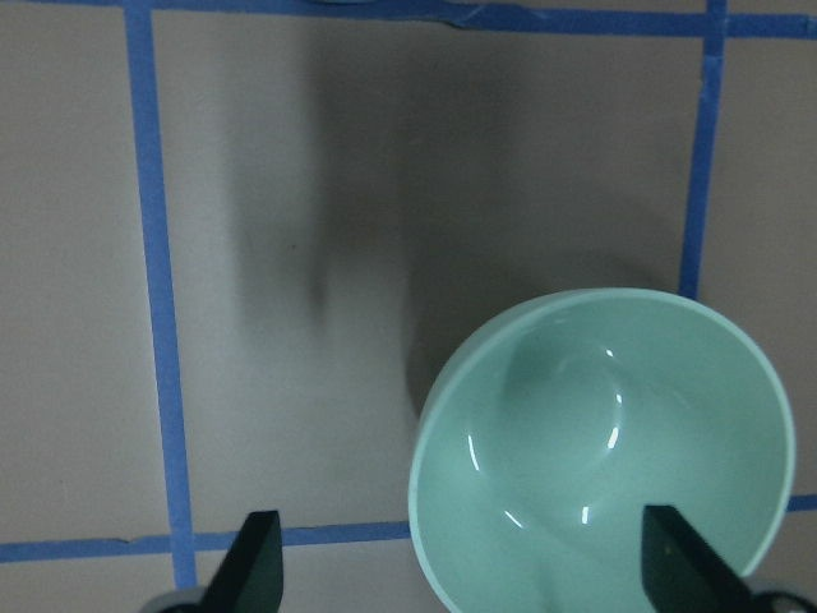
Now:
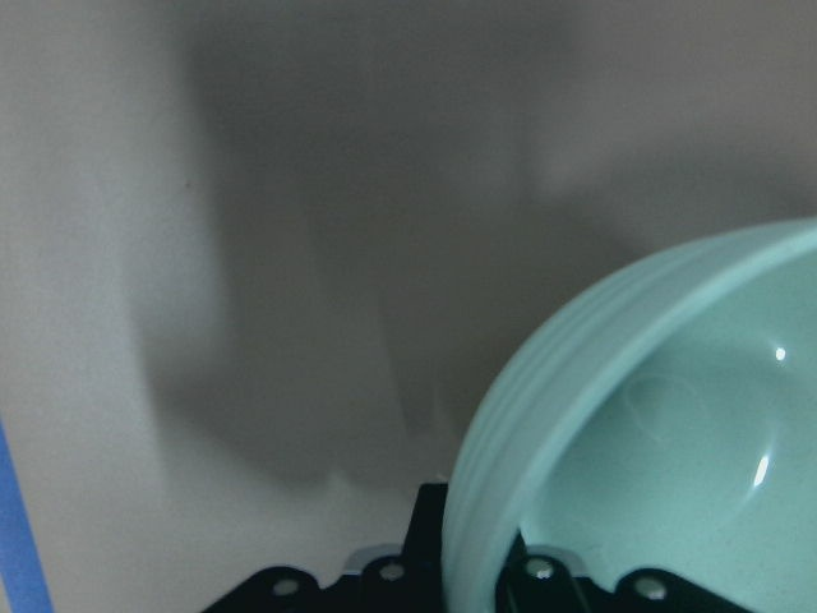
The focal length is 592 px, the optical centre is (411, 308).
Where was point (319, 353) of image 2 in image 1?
[362, 346]
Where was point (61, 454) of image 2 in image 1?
[210, 389]
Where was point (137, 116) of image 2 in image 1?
[280, 208]
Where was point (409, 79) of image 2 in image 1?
[428, 198]
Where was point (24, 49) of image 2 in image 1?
[228, 170]
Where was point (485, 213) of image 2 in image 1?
[466, 274]
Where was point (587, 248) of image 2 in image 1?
[526, 299]
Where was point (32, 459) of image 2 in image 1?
[194, 390]
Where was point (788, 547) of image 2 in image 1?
[636, 494]
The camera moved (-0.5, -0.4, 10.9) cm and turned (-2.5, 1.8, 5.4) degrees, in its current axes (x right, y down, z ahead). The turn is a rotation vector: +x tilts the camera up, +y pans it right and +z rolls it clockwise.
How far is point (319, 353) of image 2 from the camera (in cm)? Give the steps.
Same point in image 1: (362, 346)
Lens distortion: small
Without the rotation = (362, 346) rotated by (2.5, -1.8, -5.4) degrees = (346, 326)
Parallax in x = 346 - 319 = 27 px
Pixels from centre = 346 - 411 = -65 px
Depth = (focal length · move right - pixels from centre · move ahead) / parallax = (592 · (-0.5) - (-65) · 10.9) / 27 = (-296 - (-708.5)) / 27 = 412.5 / 27 = 15.3 cm
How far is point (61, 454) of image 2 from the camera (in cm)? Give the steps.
Same point in image 1: (210, 389)
Lens distortion: small
Without the rotation = (210, 389) rotated by (2.5, -1.8, -5.4) degrees = (198, 383)
Parallax in x = 198 - 61 = 137 px
Pixels from centre = 198 - 411 = -213 px
Depth = (focal length · move right - pixels from centre · move ahead) / parallax = (592 · (-0.5) - (-213) · 10.9) / 137 = (-296 - (-2321.7)) / 137 = 2025.7 / 137 = 14.8 cm
